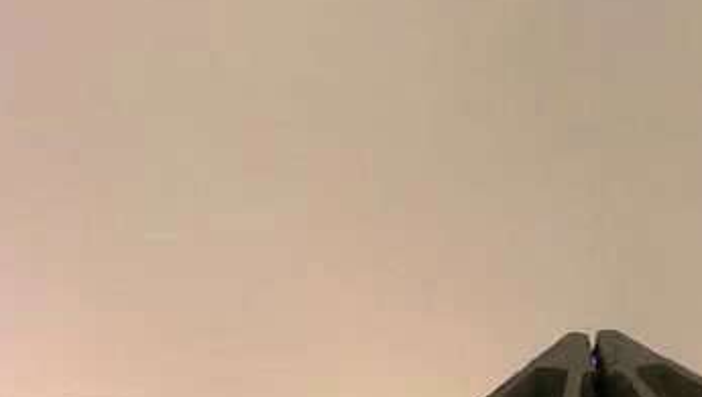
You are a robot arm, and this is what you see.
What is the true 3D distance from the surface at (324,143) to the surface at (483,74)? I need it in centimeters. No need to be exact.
10 centimeters

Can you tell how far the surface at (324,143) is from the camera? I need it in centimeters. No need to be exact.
50 centimeters

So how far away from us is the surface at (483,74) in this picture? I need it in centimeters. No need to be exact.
46 centimeters

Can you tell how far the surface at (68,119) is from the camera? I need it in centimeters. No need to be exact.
53 centimeters

